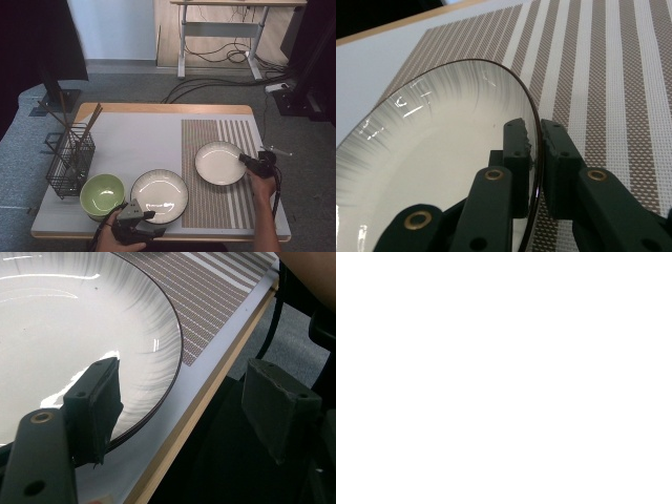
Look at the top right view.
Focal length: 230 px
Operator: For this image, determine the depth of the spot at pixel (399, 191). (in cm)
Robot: Roughly 17.0cm.
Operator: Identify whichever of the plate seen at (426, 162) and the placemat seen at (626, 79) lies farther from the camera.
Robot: The plate.
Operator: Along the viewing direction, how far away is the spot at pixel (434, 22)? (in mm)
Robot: Roughly 343mm.
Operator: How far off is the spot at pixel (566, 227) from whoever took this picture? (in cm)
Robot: Roughly 11.3cm.
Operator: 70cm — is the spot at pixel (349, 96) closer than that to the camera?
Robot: Yes.
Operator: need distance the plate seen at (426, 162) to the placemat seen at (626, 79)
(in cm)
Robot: Roughly 15.4cm.
